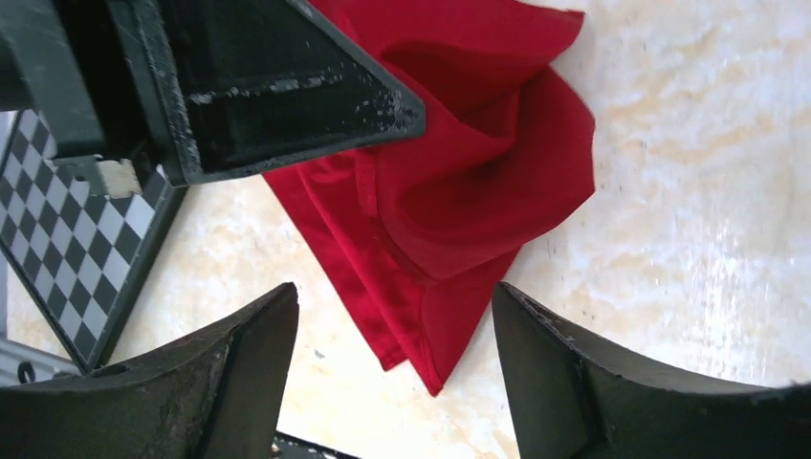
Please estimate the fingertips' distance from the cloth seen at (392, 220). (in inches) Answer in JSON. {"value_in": 1.2}
